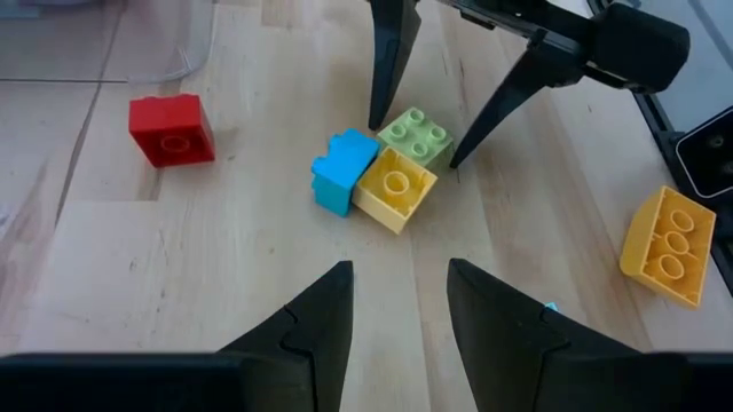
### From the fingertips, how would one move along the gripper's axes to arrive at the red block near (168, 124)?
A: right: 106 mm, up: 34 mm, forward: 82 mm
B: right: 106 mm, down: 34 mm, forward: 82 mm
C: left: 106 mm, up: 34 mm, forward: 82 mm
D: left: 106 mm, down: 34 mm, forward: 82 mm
C

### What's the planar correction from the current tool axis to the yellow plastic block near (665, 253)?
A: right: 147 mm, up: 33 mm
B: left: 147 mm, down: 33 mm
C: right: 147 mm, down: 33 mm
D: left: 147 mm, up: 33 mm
C

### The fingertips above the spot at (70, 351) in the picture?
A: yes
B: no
A

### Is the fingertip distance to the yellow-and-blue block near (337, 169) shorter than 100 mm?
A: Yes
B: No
A

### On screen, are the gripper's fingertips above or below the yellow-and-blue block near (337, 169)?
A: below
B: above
A

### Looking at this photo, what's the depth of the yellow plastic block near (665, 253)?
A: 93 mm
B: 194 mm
B

